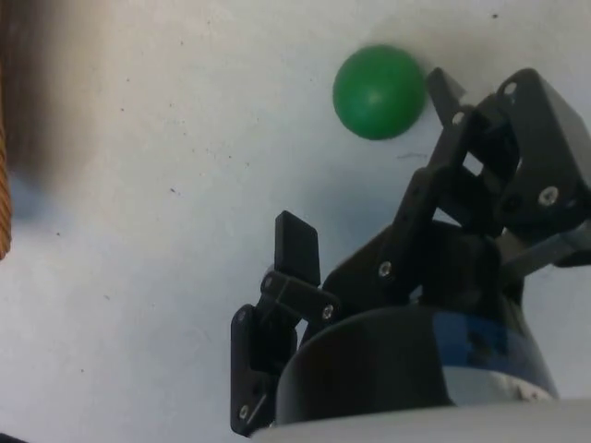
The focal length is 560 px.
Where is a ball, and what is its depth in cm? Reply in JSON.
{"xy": [378, 91], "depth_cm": 24.9}
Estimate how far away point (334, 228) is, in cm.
35.9
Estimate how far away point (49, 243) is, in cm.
39.4
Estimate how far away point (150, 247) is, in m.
0.39
